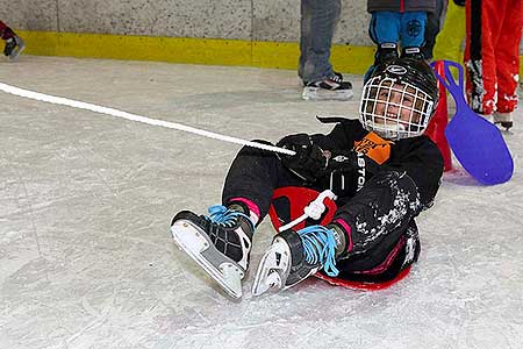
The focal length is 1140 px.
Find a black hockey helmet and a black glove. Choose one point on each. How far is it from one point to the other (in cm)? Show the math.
Black hockey helmet: pixel (399, 98), depth ~ 333.4 cm
Black glove: pixel (303, 157), depth ~ 317.7 cm
Gap across the image ~ 33.4 cm
Depth gap = 333.4 - 317.7 = 15.7 cm
Distance = sqrt(gap across the image**2 + depth gap**2) = sqrt(33.4**2 + 15.7**2) = 36.9 cm
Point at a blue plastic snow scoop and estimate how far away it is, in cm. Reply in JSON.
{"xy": [475, 136], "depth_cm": 439.9}
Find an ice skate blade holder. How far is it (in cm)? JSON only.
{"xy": [208, 257], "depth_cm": 296.2}
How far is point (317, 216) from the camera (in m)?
3.233
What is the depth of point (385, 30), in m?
5.455
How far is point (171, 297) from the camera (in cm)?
319.1
